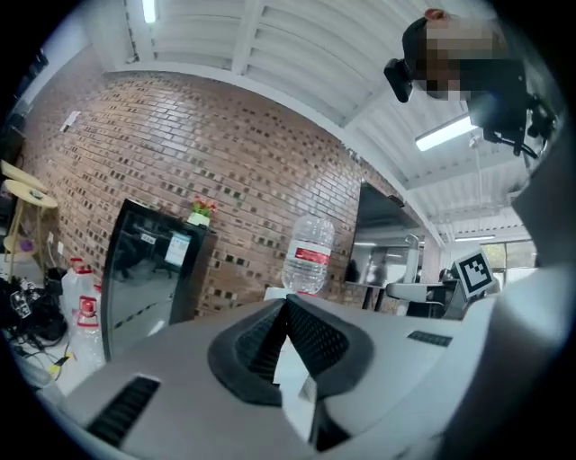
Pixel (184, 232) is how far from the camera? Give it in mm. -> 444 mm
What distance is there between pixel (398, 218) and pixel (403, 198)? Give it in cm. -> 159.4 cm
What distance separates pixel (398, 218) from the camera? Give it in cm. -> 108.8 cm
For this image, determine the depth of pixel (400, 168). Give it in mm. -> 2068 mm
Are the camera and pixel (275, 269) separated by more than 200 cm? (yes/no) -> no
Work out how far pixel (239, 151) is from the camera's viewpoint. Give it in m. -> 0.999 m
